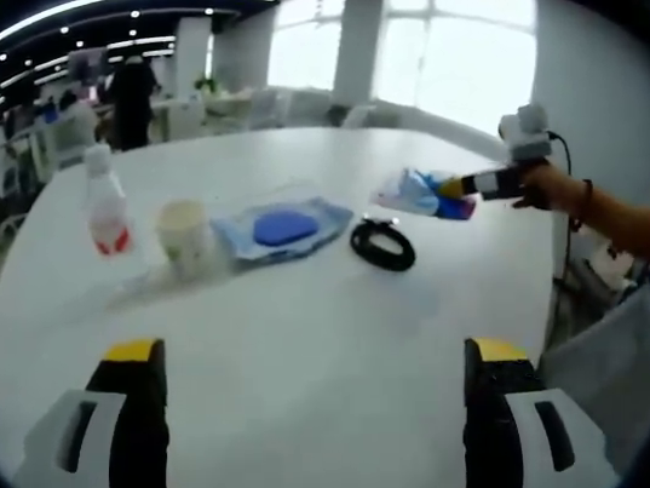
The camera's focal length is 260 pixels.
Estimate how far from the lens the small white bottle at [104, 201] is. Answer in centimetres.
18.2 cm.
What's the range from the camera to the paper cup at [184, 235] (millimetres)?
251 mm.
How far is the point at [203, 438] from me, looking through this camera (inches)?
5.7 in.
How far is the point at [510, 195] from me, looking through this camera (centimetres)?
26.6 cm.
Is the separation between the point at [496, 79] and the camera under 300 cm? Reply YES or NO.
YES.
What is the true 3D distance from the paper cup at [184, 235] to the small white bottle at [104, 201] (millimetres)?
99 mm.
